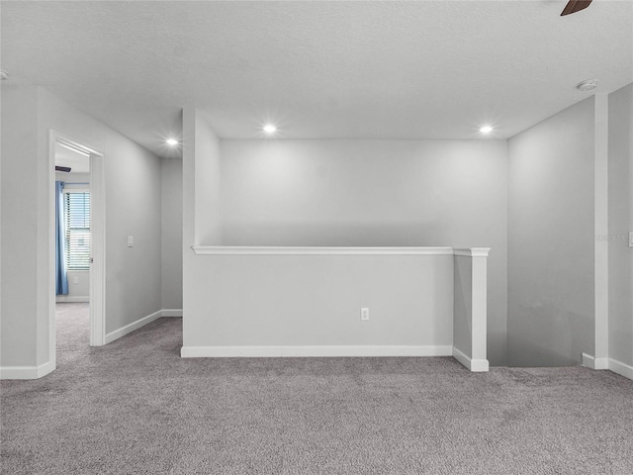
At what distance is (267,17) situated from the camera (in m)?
2.03

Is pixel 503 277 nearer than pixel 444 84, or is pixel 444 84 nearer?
pixel 444 84

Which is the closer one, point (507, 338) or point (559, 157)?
point (559, 157)

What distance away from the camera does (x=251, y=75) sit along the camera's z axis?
2.77 metres

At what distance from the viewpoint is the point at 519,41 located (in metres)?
2.25

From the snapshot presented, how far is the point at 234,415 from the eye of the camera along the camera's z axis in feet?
7.42

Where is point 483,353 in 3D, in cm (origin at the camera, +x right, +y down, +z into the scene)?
(138, 97, 306)

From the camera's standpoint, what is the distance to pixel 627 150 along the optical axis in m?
2.91

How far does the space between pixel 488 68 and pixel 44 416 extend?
3732mm

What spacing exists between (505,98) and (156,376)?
12.3 ft

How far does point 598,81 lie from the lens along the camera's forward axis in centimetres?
283

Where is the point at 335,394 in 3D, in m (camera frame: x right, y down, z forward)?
(0.13, 1.09, 2.57)

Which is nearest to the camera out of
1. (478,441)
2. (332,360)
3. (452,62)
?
(478,441)

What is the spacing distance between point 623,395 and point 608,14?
7.95ft

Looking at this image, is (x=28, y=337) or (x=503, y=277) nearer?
(x=28, y=337)

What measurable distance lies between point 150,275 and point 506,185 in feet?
15.6

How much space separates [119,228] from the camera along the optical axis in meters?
4.20

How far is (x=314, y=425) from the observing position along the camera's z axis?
84.0 inches

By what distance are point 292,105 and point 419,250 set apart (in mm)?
1809

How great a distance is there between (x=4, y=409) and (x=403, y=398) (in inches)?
102

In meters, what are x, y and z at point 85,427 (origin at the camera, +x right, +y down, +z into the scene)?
(-1.34, 1.10, 2.13)

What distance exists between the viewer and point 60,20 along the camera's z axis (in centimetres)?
204

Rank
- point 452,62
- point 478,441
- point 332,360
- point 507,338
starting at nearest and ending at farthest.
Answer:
1. point 478,441
2. point 452,62
3. point 332,360
4. point 507,338
